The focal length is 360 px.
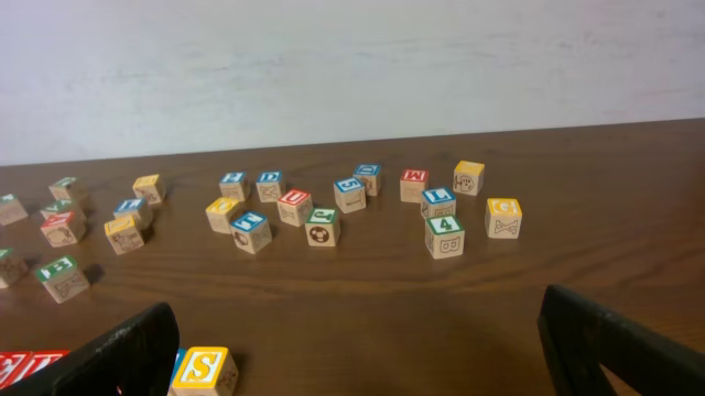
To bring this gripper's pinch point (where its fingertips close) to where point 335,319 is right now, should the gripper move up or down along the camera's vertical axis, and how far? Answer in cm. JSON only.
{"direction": "down", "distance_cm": 7.0}

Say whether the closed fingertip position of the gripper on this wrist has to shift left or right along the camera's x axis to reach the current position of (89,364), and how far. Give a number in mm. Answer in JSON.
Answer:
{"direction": "left", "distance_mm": 48}

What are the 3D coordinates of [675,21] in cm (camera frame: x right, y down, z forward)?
(47.3, -25.3, 51.4)

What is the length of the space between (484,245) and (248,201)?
0.300 meters

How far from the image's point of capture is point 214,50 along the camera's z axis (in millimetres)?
562

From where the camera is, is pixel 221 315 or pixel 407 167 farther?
pixel 407 167

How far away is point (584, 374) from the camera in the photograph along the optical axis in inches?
3.16

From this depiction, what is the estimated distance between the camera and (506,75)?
56.1 cm

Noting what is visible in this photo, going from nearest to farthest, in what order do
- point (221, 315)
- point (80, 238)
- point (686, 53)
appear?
point (221, 315)
point (80, 238)
point (686, 53)

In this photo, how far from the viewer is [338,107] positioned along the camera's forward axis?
60.1 centimetres

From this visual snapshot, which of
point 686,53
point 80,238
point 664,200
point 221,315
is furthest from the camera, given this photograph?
point 686,53

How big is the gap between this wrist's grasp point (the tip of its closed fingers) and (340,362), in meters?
0.196

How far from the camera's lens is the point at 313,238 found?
38.4 centimetres

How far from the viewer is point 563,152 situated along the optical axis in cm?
51.9

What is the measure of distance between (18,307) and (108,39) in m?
0.419

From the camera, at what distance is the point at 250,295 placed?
336 mm

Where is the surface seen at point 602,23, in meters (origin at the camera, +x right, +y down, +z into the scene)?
(0.371, -0.253, 0.518)

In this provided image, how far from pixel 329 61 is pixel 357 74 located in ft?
0.158

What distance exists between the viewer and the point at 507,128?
1.986ft

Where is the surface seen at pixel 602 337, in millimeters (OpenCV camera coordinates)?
(50, 28, 71)

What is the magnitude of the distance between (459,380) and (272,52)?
51.2 centimetres

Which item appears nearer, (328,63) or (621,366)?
(621,366)

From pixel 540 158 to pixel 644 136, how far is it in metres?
0.180

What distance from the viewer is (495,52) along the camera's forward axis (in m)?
0.545

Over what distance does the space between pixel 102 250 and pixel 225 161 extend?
9.37 inches

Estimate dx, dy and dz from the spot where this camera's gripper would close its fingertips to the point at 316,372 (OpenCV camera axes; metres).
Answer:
(-0.024, 0.096, 0.168)

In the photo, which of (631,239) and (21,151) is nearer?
(631,239)
